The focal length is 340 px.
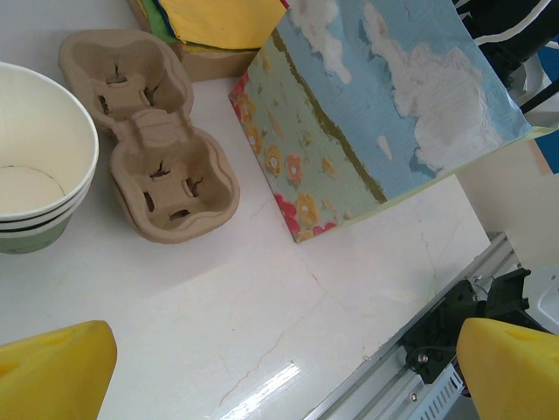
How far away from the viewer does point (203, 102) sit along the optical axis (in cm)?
41.8

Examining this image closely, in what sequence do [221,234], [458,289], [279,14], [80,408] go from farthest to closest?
[458,289] → [279,14] → [221,234] → [80,408]

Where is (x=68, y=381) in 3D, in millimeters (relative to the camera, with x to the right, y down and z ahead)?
(-47, 38, 76)

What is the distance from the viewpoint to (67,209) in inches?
7.64

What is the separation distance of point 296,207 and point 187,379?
0.678 feet

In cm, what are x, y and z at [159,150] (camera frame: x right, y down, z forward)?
(-11.1, -5.4, 31.6)

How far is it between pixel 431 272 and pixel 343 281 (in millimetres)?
189

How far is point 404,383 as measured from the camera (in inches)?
17.36

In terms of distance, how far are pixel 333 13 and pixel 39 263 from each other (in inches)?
12.43

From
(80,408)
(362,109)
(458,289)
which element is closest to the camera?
(80,408)

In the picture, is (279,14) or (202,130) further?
(279,14)

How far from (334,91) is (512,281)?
33.6 centimetres

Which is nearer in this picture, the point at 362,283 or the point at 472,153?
the point at 472,153

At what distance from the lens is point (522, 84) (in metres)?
0.275

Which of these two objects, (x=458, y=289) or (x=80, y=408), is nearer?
(x=80, y=408)

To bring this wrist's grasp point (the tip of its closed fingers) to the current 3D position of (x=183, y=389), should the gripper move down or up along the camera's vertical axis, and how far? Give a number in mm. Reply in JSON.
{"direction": "down", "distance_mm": 127}

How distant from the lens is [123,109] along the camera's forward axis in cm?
34.5

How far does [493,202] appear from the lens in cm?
71.7

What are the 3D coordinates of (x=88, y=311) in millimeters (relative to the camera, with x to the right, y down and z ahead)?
(-162, 86, 287)

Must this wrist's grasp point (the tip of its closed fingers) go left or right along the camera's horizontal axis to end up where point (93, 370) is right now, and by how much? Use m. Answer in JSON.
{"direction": "left", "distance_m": 0.048}

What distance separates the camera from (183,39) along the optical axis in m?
0.350

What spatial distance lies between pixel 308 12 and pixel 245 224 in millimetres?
222

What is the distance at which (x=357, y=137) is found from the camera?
0.980 ft

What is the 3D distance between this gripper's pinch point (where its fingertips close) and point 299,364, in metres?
0.310

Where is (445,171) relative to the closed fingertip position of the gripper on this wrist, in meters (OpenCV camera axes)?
(0.119, -0.062, 0.155)

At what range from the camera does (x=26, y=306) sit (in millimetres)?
267

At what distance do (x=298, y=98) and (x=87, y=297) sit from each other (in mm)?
263
